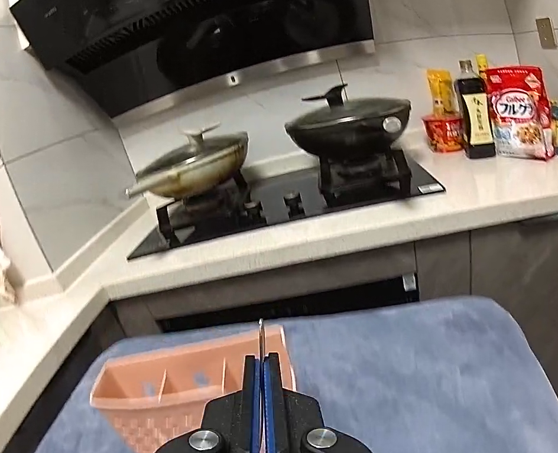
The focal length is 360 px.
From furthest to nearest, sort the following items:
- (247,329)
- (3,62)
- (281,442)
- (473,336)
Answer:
(3,62)
(247,329)
(473,336)
(281,442)

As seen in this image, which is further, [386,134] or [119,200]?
[119,200]

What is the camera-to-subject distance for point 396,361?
42.1 centimetres

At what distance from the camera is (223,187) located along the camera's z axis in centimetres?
98.1

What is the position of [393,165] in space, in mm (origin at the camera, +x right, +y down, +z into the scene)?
(286, -159, 881)

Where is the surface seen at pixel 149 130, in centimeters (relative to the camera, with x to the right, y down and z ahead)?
(-44.9, -35.0, 120.9)

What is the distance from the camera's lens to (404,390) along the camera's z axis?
1.225 ft

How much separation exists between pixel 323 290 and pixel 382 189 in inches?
10.65

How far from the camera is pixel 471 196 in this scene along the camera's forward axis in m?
0.667

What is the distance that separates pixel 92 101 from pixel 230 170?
598mm

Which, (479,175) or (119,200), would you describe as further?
(119,200)

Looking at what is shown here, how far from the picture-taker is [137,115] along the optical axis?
114.0 centimetres

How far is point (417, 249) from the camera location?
67.4 centimetres

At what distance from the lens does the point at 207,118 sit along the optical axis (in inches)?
46.59

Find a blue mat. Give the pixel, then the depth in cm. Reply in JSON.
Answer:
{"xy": [425, 388], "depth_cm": 36.6}

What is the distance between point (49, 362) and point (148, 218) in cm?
69.1

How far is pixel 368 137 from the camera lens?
0.784 metres

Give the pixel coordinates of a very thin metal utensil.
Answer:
[261,338]

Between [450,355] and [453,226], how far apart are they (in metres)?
0.306

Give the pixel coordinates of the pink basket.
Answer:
(188,388)
